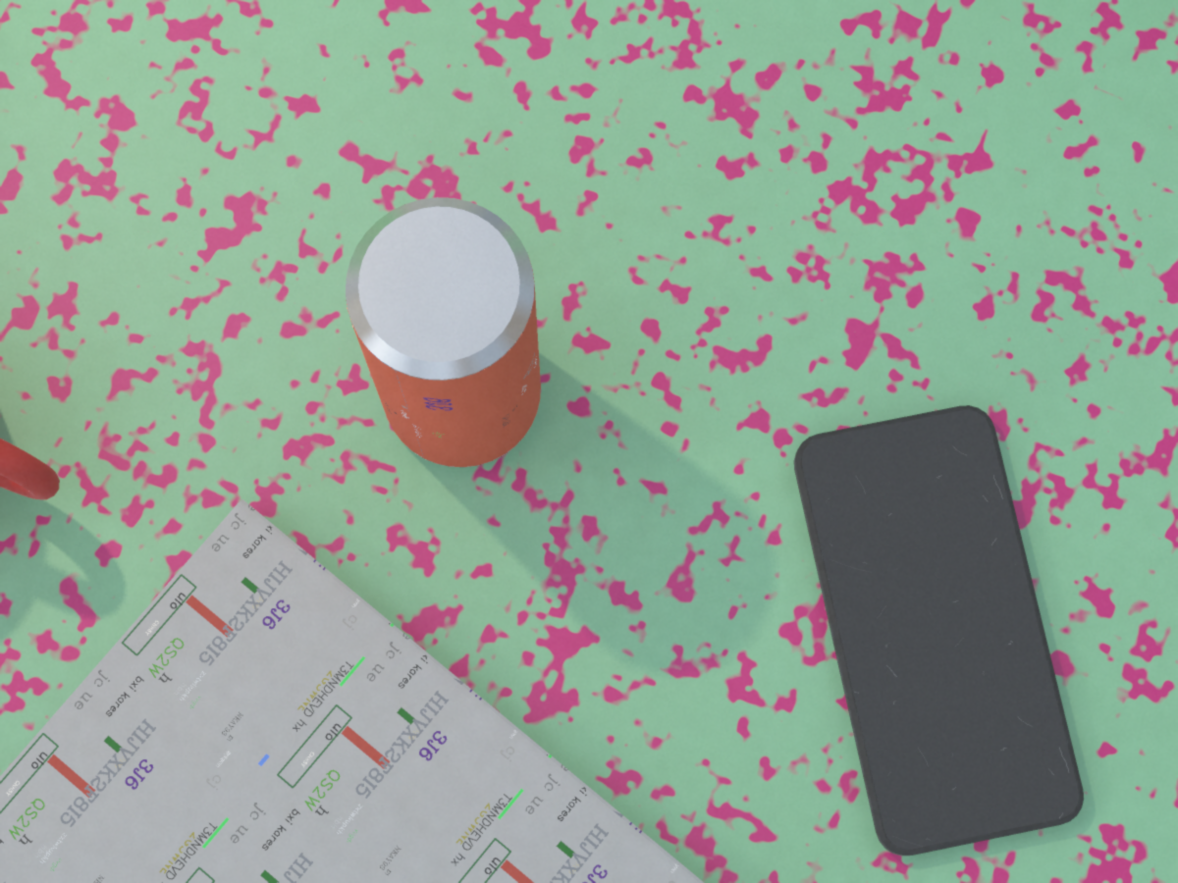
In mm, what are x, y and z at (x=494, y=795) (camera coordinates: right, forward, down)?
(-30, 710, 112)

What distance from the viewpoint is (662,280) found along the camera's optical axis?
0.765 meters

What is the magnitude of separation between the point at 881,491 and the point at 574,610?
109 millimetres

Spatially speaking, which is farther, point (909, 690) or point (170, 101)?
point (170, 101)

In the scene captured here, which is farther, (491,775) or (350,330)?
(350,330)

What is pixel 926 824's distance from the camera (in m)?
0.720

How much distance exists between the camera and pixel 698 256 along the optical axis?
2.517 ft

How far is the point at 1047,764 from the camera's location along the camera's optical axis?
0.725 metres

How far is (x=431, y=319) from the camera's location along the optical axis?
0.623 metres

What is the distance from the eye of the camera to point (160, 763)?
2.333 ft

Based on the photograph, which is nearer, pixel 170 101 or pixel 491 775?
pixel 491 775

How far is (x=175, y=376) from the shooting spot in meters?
0.757

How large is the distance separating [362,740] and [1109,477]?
0.263 metres

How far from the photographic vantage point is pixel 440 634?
0.740 metres

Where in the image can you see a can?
[448,329]

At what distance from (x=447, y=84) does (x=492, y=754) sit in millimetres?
234

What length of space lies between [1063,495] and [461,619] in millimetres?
205

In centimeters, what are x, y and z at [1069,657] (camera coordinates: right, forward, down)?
(15.8, 74.0, 7.1)
